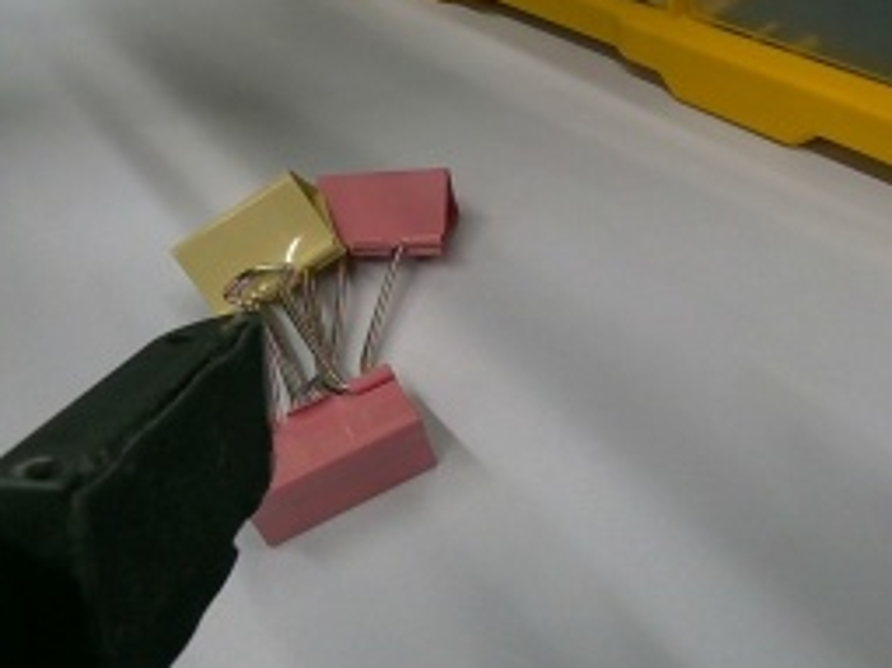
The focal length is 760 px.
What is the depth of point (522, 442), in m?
0.182
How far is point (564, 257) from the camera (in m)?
0.225
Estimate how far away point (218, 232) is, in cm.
21.6
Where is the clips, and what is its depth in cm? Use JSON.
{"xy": [344, 449], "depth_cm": 16.6}
